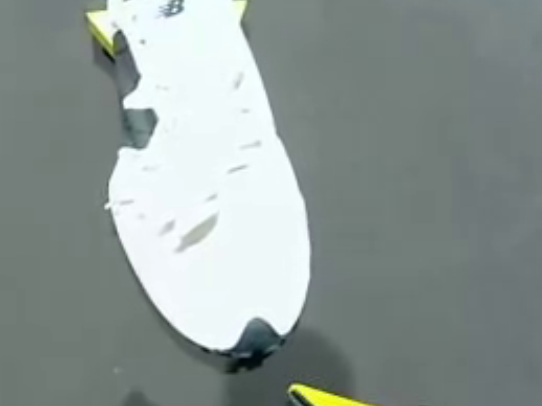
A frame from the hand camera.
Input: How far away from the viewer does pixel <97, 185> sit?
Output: Approximately 28.5 cm.
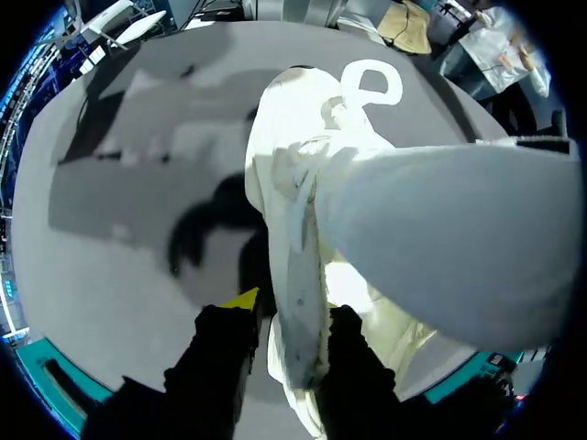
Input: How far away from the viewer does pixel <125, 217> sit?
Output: Approximately 14.4 cm.
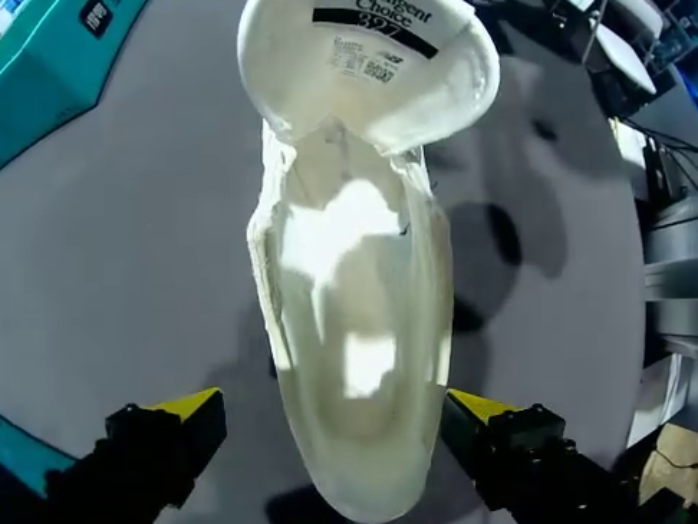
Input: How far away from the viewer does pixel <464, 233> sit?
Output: Approximately 21.5 cm.
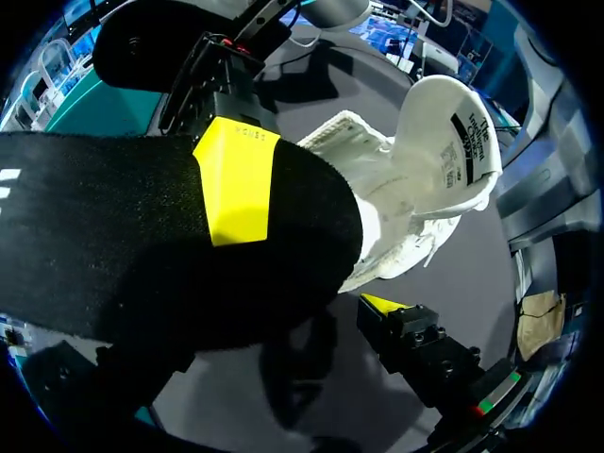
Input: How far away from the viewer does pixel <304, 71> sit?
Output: Approximately 31.4 cm.
